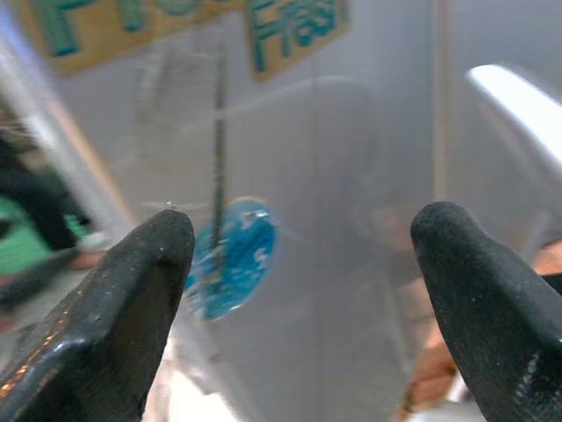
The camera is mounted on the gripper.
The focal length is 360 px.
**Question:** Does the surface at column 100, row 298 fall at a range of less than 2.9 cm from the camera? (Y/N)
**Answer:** N

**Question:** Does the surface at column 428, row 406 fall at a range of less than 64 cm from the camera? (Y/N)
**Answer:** N

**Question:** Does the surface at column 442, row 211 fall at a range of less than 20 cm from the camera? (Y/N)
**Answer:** Y

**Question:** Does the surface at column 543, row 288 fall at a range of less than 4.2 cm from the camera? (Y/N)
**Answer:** N

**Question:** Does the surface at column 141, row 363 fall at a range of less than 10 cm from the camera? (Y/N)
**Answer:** Y

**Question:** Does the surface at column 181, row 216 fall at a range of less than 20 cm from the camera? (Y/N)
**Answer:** Y

